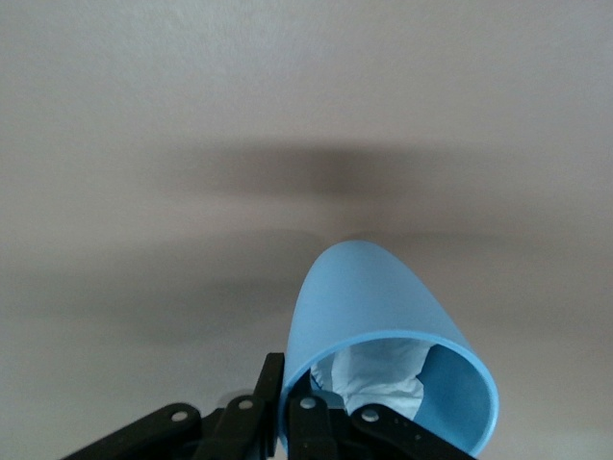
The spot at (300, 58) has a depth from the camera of 8.3 in.
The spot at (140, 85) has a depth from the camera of 8.3 in.
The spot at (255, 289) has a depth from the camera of 10.4 in.
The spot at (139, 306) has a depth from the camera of 10.3 in.
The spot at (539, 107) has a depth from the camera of 9.1 in.
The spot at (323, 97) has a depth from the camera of 8.7 in.
